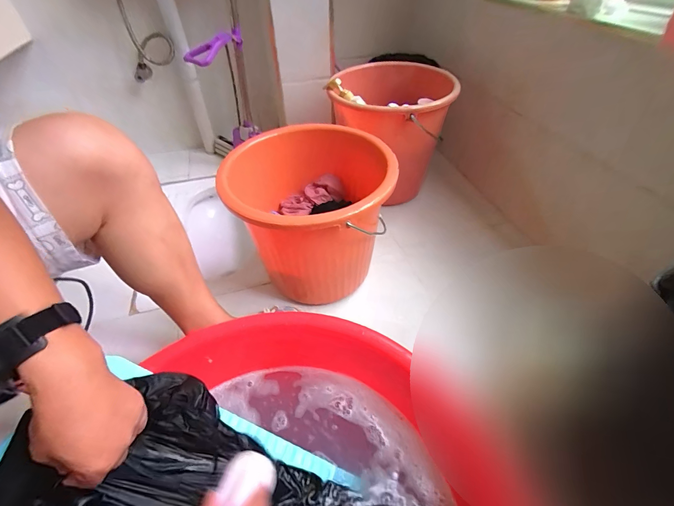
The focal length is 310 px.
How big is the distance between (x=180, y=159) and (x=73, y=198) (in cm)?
94.9

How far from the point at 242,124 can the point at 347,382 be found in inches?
35.53

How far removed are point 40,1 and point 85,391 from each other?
1081 mm

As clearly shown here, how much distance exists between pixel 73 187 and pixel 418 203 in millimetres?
854

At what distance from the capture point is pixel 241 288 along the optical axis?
2.633ft

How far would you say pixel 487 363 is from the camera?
2.089 ft

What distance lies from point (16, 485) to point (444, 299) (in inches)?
30.20

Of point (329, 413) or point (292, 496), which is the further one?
point (329, 413)

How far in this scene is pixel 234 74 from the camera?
94.4cm

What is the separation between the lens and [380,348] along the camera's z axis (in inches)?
19.13

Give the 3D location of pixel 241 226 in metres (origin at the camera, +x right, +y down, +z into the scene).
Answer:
(-0.357, -0.100, 1.153)

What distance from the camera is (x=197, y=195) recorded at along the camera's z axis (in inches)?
43.70

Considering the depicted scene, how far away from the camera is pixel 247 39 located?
0.982 meters

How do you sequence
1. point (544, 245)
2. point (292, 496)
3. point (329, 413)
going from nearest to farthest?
point (292, 496), point (329, 413), point (544, 245)

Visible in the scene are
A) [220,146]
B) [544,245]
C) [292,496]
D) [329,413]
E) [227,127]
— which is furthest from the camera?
[227,127]

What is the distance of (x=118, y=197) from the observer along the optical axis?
1.260 ft

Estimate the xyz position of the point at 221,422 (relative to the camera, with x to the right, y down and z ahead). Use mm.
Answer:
(-161, 237, 433)

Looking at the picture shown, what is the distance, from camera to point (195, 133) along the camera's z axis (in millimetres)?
1174

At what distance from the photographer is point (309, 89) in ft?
3.298

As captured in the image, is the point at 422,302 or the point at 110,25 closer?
the point at 422,302

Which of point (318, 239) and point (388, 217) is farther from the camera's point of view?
point (388, 217)

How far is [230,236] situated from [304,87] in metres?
0.585

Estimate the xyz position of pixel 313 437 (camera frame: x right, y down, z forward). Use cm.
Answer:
(-3.7, 29.4, 49.4)
